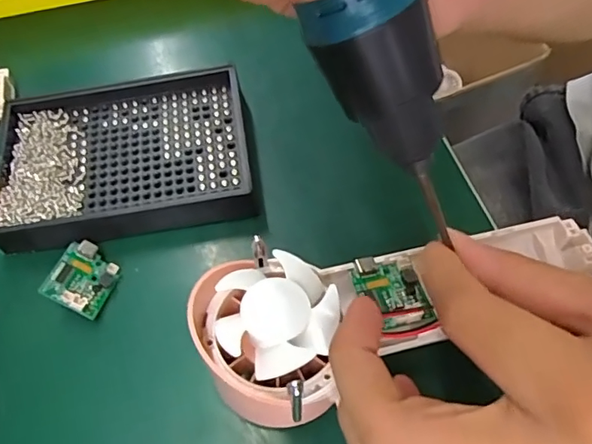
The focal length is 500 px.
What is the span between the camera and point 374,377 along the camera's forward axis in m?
0.151

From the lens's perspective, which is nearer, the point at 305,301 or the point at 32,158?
the point at 305,301

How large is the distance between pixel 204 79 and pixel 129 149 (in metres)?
0.060

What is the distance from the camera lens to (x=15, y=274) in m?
0.254

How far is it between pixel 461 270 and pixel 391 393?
46 mm

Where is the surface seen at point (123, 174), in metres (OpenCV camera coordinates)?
(-0.094, -0.026, 0.266)

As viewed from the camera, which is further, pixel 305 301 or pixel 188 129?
pixel 188 129

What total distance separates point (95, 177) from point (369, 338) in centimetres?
17.8

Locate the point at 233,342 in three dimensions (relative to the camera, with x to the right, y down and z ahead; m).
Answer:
(-0.023, 0.044, 0.183)

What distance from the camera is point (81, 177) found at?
0.265 metres

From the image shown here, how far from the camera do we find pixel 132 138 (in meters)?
0.277

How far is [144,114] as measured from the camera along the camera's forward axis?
28.5 centimetres

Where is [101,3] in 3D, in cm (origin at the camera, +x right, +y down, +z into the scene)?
(-14.1, -15.8, 35.4)

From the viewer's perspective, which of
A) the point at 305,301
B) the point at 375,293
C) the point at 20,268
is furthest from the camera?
the point at 20,268

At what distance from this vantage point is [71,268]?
0.240m

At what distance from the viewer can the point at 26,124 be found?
0.924ft

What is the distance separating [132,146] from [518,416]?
22.5 cm

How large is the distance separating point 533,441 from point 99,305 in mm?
192

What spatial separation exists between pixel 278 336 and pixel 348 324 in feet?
0.101

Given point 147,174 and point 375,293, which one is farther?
point 147,174

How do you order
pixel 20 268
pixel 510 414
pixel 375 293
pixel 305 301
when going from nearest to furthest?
pixel 510 414 → pixel 305 301 → pixel 375 293 → pixel 20 268

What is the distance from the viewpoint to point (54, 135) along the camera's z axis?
0.913 ft

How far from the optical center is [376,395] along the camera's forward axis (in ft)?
0.481
